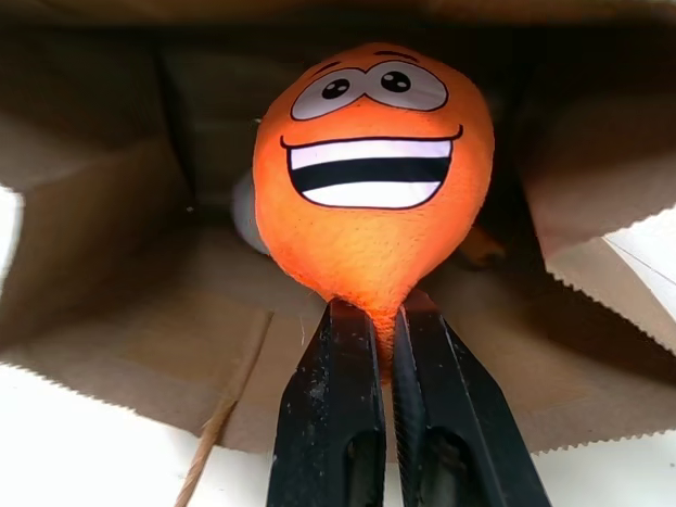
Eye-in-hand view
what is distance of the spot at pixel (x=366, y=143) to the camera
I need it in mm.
Roughly 100 mm.
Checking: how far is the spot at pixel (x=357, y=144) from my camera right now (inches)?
The camera is 4 in from the spot at pixel (x=357, y=144).
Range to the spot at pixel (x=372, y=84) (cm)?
I'd estimate 11 cm.
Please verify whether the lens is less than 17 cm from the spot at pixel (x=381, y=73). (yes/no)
yes
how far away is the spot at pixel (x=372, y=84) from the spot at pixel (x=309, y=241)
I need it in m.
Roughly 0.05 m in a straight line.
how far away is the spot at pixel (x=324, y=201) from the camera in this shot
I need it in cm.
Maybe 10 cm.
